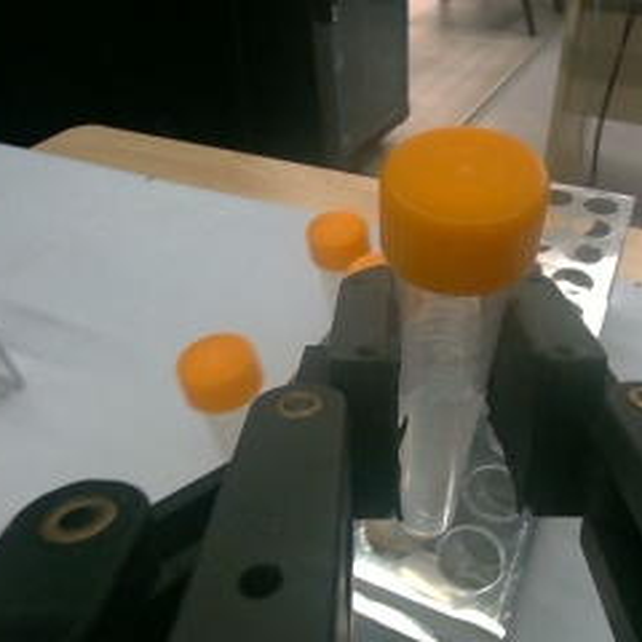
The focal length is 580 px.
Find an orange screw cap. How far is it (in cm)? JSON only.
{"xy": [466, 185], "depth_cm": 6.1}
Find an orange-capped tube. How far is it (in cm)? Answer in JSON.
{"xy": [218, 362], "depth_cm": 15.2}
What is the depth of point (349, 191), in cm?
51.7
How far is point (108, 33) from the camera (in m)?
1.055
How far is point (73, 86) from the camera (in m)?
1.017
